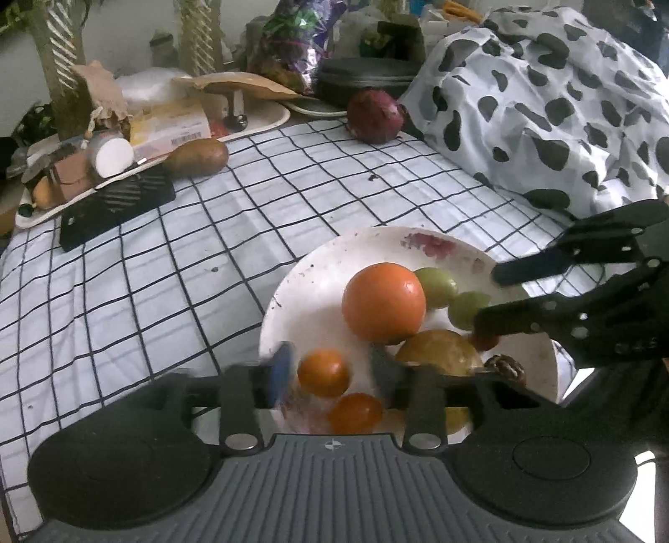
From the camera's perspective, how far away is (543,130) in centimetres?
34.9

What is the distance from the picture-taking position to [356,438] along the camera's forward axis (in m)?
0.062

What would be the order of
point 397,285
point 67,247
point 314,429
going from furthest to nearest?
point 67,247 > point 397,285 > point 314,429

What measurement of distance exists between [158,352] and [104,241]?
15.0cm

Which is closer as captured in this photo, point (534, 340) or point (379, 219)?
point (534, 340)

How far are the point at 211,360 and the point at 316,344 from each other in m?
0.072

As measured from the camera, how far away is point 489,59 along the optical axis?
0.379 m

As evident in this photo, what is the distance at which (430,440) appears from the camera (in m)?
0.061

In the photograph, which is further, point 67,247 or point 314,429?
point 67,247

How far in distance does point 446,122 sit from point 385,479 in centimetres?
44.8

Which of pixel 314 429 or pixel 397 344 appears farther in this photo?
pixel 397 344

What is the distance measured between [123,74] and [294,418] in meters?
0.944

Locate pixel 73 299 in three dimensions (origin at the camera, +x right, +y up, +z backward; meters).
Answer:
(-0.231, -0.019, -0.206)

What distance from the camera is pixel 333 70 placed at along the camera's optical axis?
407mm

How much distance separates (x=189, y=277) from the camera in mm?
235

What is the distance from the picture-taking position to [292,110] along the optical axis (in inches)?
17.30

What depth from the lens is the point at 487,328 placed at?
168 millimetres

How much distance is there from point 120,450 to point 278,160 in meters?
0.348

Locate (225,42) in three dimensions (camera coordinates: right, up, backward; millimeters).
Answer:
(-305, 675, -662)

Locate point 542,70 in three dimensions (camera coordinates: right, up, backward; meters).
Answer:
(0.399, 0.395, -0.388)

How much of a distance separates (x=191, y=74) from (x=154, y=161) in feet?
0.670

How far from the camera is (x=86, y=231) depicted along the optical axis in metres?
0.248

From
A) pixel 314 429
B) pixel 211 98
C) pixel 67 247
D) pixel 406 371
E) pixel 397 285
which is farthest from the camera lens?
pixel 211 98
